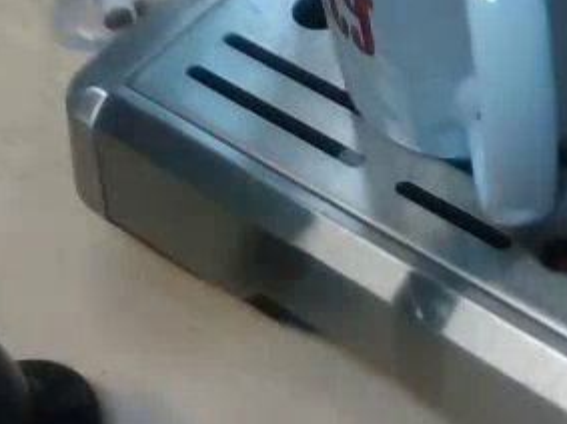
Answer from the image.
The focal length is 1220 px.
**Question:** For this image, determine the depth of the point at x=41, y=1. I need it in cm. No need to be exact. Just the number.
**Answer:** 47

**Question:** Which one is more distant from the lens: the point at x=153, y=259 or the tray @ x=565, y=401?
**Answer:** point at x=153, y=259

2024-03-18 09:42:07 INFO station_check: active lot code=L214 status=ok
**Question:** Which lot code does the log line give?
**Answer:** The lot code in the log line is L214.

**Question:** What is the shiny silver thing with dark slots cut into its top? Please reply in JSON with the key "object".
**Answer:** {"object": "drip tray"}

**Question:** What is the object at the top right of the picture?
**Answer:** A white mug

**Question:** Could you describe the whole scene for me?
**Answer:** This is a close-up of a metal surface with long dark slots, resting on a pale beige counter. A white cup with some red printing stands on it at the upper right. Part of a round black object shows in the bottom left corner, and something clear is partly visible at the top left.

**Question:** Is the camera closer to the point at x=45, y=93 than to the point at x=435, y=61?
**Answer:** no

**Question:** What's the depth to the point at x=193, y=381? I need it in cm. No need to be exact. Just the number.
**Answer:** 35

